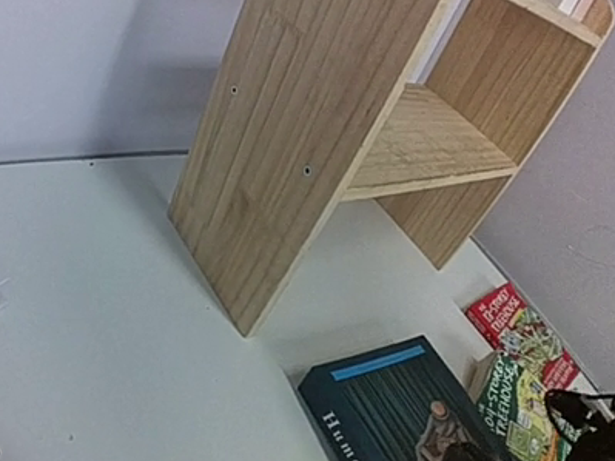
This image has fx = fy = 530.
Operator: The partly hidden green paperback at x=524, y=381 and the spot at pixel x=412, y=329: distance? A rough figure will do.
Robot: ~7 inches.
Operator: The partly hidden green paperback at x=524, y=381 is less than 60 inches from camera, true? Write 1 for yes and 0 for no.
Robot: 1
Operator: Range to the spot at pixel x=412, y=329? A rough figure will do.
Robot: ~27 inches.
Operator: What's the depth of the spot at pixel x=566, y=301 in this frame? A rough figure will do.
Robot: ~35 inches.
Operator: Give the depth of the spot at pixel x=245, y=90 relative to the camera. A rough figure will do.
Robot: ~20 inches.
Operator: What's the range from the camera to the spot at pixel x=490, y=336? A rough figure will do.
Robot: ~29 inches.
Operator: How far does the spot at pixel x=396, y=128 lie from the point of view of this shot? A rough figure will do.
Robot: ~24 inches.
Operator: What's the depth of the spot at pixel x=325, y=107 in this frame? A rough figure will do.
Robot: ~17 inches.
